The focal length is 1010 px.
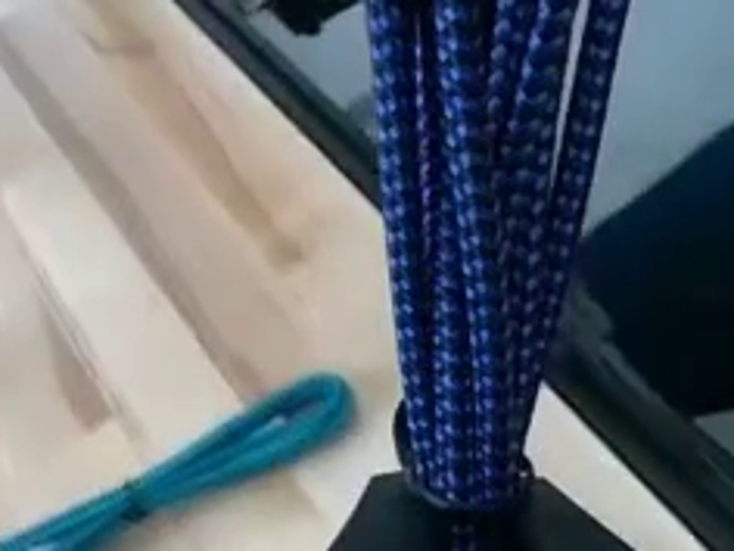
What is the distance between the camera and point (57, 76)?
1.773 ft

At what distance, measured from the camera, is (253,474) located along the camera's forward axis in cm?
36.8

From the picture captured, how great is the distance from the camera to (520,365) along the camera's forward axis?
0.096 m

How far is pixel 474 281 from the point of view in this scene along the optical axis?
0.305 ft

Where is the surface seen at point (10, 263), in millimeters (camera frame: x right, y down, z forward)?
(-161, -5, 464)

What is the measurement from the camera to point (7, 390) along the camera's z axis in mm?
420

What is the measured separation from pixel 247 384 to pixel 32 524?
96mm

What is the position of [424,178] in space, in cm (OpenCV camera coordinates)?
(0.5, -0.9, 9.4)

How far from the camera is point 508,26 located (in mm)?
90

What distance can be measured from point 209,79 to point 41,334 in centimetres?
15.9

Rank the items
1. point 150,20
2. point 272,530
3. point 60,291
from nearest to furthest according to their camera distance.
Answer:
point 272,530 → point 60,291 → point 150,20

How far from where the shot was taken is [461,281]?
0.094 metres

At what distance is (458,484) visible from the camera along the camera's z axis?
0.316ft

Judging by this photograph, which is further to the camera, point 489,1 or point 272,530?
point 272,530

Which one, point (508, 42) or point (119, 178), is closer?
point (508, 42)

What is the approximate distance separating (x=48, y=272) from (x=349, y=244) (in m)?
0.138

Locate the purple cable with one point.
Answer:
[474, 135]

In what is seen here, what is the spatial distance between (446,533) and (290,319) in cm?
32.7
